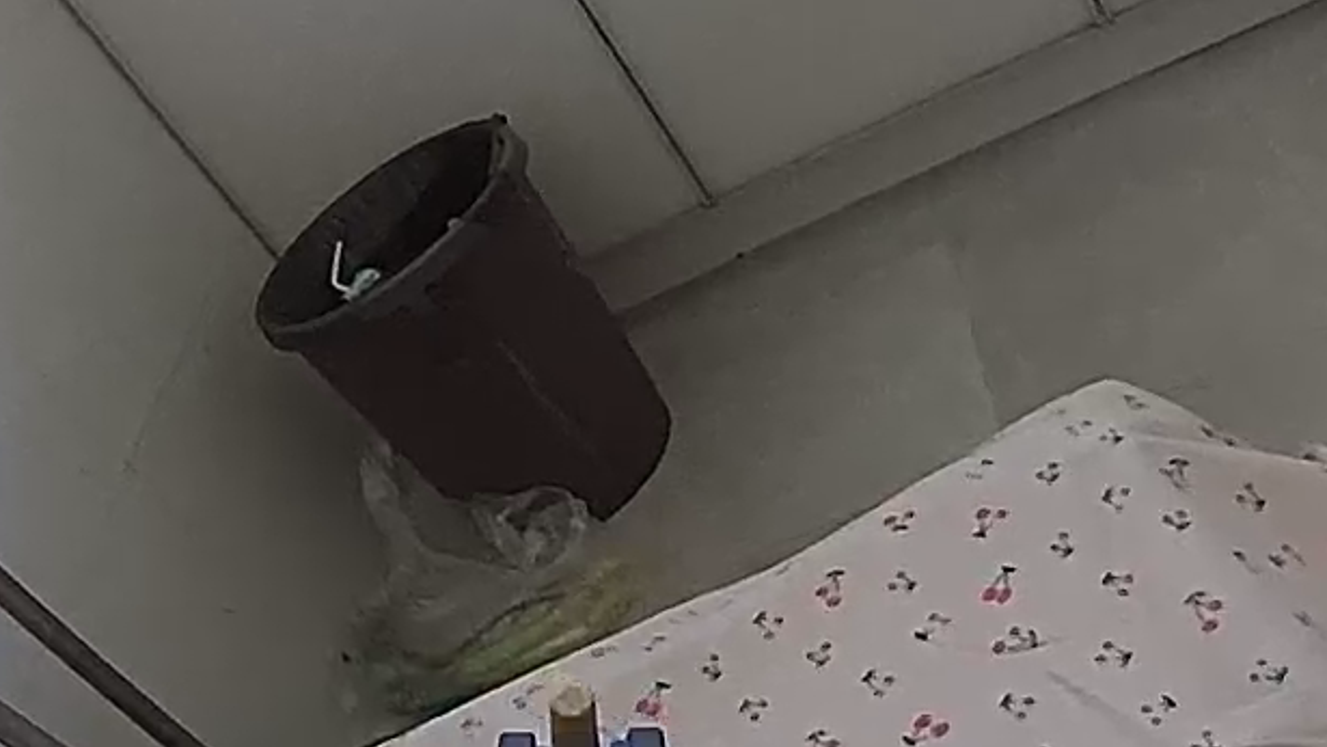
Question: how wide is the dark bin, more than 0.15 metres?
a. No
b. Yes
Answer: b. Yes

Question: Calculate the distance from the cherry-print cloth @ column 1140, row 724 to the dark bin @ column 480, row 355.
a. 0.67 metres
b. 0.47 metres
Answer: a. 0.67 metres

